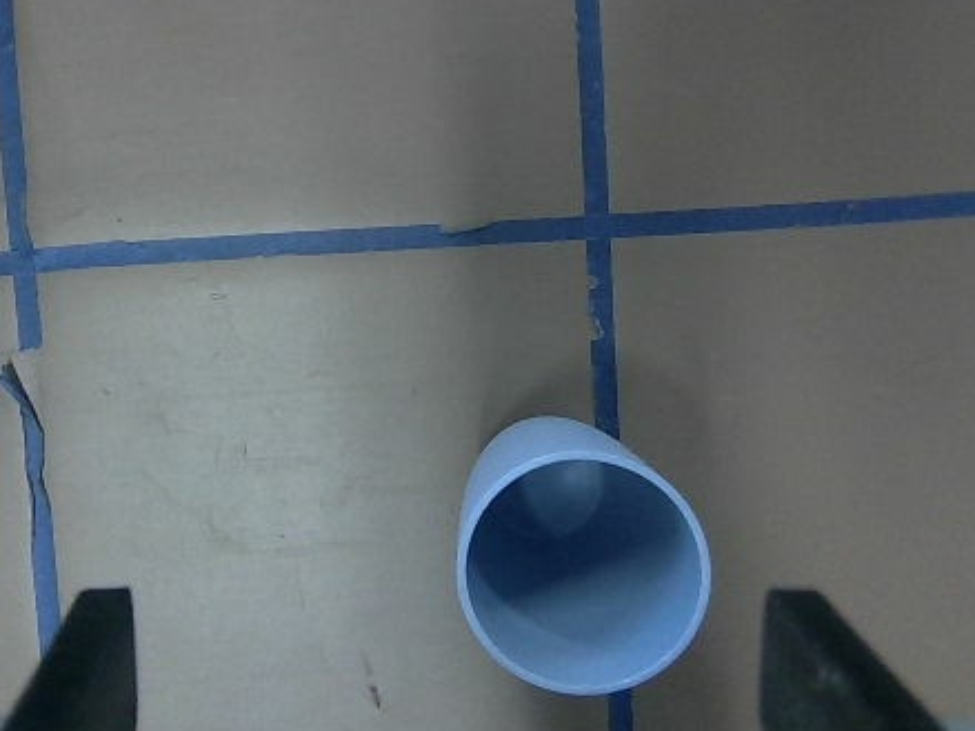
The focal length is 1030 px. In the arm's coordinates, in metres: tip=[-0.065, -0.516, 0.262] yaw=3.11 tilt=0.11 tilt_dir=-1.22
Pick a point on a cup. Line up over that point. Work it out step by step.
Cup: at (585, 556)
Spot straight below the gripper: (424, 376)
Gap right in the picture: about 0.062 m
Gap up in the picture: about -0.071 m
Picture right, in the arm's axes = (cos(yaw), sin(yaw)) = (cos(3.11), sin(3.11)) = (-1.000, 0.032)
Picture up, in the arm's axes = (-sin(yaw), cos(yaw)) = (-0.032, -1.000)
Move = gap right * picture right + gap up * picture up = 0.062 * (-1.000, 0.032) + (-0.071) * (-0.032, -1.000) = (-0.060, 0.073) m
Goal = tip + move = (-0.065, -0.516) + (-0.060, 0.073) = (-0.125, -0.443) m
Distance to move = sqrt((-0.060)^2 + 0.073^2) = 0.094 m
Already lined up (within 0.02 m)? 0.094 >= 0.02, so no
